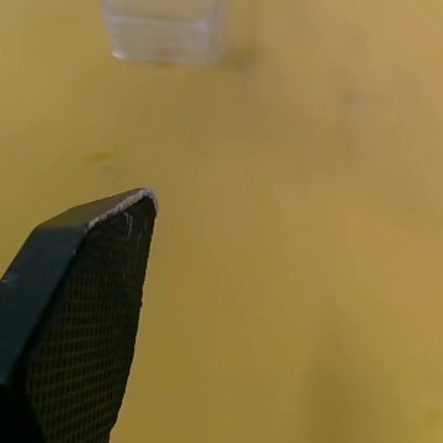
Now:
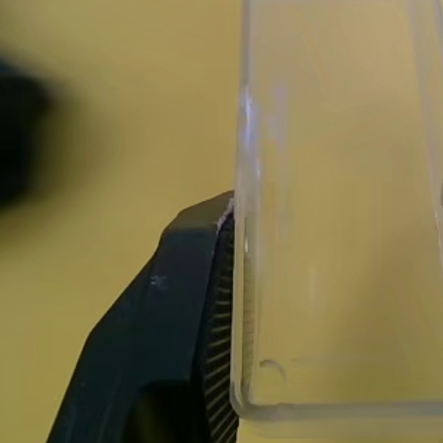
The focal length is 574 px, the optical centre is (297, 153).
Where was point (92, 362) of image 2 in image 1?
on the gripper
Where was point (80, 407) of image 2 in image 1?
on the gripper
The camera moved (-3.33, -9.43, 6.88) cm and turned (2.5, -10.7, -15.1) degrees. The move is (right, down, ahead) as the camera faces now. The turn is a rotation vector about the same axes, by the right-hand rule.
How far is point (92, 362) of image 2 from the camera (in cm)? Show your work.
Match in image 1: it moves with the camera, so can't triangulate
Depth ≈ 6.1 cm
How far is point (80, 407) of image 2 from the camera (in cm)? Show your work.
Match in image 1: it moves with the camera, so can't triangulate
Depth ≈ 5.8 cm
